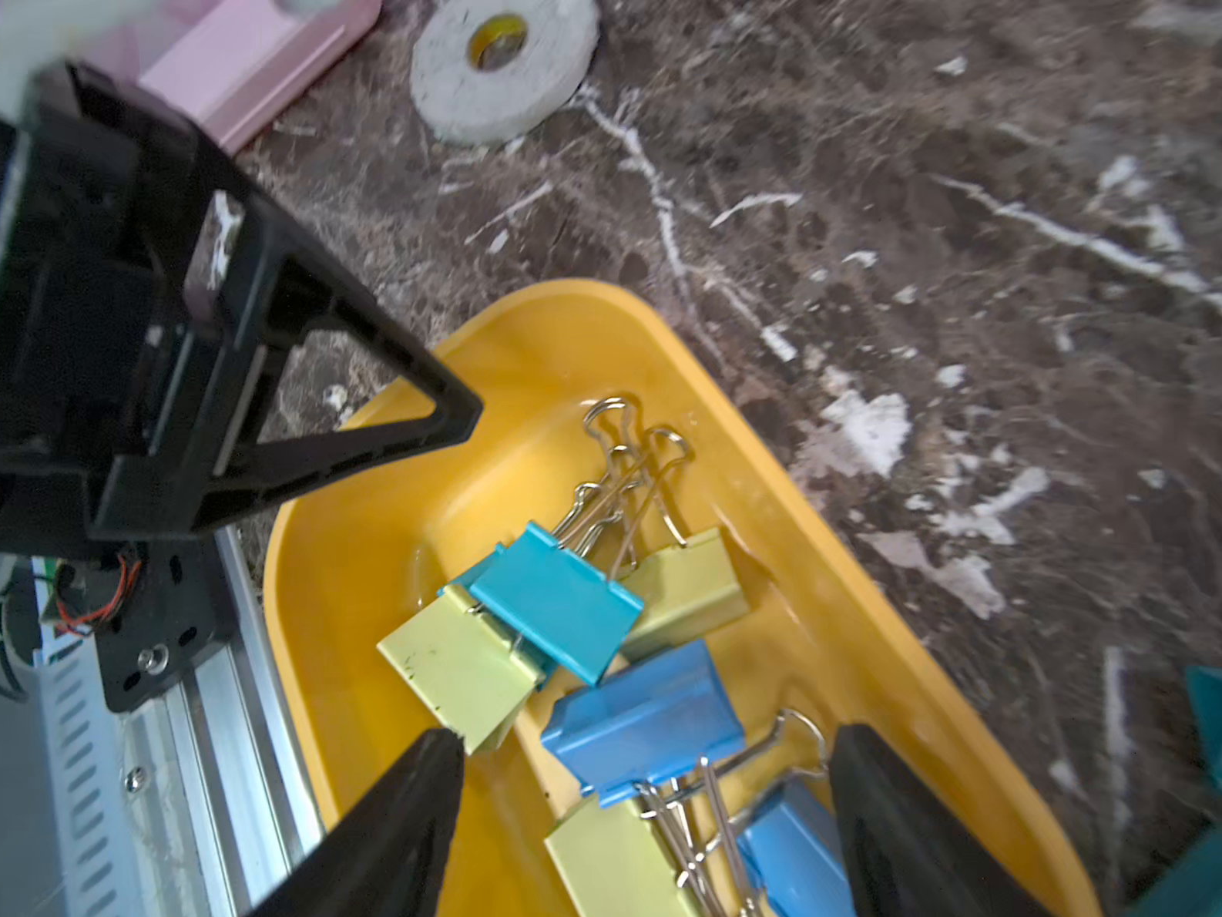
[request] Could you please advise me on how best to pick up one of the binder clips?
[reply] Please grip one clip gently by its coloured body and lift it slowly so that its wire handles don't snag on the others.
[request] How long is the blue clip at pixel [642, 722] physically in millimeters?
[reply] 54 mm
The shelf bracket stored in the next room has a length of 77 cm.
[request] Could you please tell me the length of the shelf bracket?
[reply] The shelf bracket is 77 cm long.
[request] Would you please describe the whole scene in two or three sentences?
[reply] A tray of blue, teal and pale yellow binder clips rests on a brown marbled surface with white veins and patches. A roll of white tape and part of a pink object sit near the top, while black gripper parts reach in from the left and bottom. Some metal rails and a few wires can be seen at the lower left.
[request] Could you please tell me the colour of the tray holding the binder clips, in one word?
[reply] Yellow
